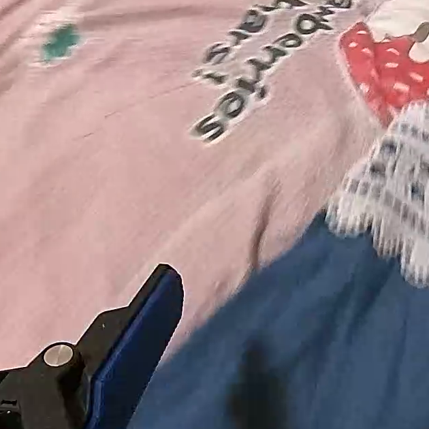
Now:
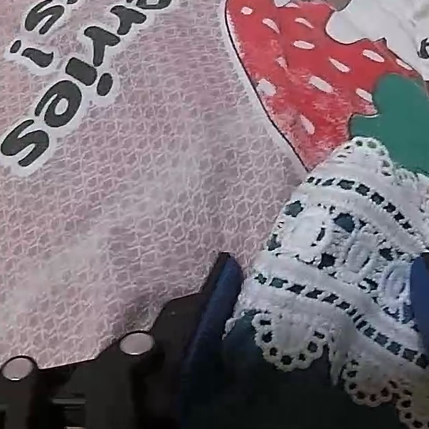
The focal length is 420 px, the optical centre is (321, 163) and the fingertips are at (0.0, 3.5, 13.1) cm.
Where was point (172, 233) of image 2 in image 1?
[306, 172]
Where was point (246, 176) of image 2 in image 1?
[352, 140]
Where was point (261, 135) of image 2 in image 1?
[361, 116]
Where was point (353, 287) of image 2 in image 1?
[401, 187]
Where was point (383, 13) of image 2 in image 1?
out of view
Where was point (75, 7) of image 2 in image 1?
[238, 47]
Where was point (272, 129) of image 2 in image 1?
[369, 113]
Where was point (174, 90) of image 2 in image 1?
[307, 93]
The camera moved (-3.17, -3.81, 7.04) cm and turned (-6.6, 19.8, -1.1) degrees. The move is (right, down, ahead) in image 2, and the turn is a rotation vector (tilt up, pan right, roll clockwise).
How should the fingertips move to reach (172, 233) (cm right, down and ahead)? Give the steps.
Same point in image 1: (306, 172)
Lens distortion: large, but it mostly cancels out here
Corrected for the turn = (306, 172) rotated by (6.6, -19.8, 1.1) degrees = (152, 120)
Shift in y = 120 − 233 = -113 px
Pixels from centre = 120 − 163 = -43 px
Depth = (focal length × move down − pixels from centre × move ahead) / shift = (420 × (-3.81) − (-43) × 7.04) / (-113) = (-1600.2 − (-302.72)) / (-113) = -1297.48 / (-113) = 11.5 cm
Right of the camera ≈ -4.3 cm
Down from the camera ≈ 2.0 cm
Offset = (right, down, depth) − fingertips = (-4.3, 2.0, 11.5) − (0.0, 3.5, 13.1) = (-4.3, -1.5, -1.6) cm
Between the fingers? maybe
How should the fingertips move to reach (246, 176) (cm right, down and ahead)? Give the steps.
Same point in image 1: (352, 140)
Lens distortion: small
Corrected for the turn = (352, 140) rotated by (6.6, -19.8, 1.1) degrees = (204, 88)
Shift in y = 88 − 176 = -88 px
Pixels from centre = 88 − 163 = -75 px
Depth = (focal length × move down − pixels from centre × move ahead) / shift = (420 × (-3.81) − (-75) × 7.04) / (-88) = (-1600.2 − (-528)) / (-88) = -1072.2 / (-88) = 12.2 cm
Right of the camera = (x − centre x) × depth / focal length = (246 − 321) × 12.2 / 420 = -2.2 cm
Down from the camera = (y − centre y) × depth / focal length = (176 − 163) × 12.2 / 420 = 0.4 cm
Offset = (right, down, depth) − fingertips = (-2.2, 0.4, 12.2) − (0.0, 3.5, 13.1) = (-2.2, -3.1, -0.9) cm
Between the fingers? no
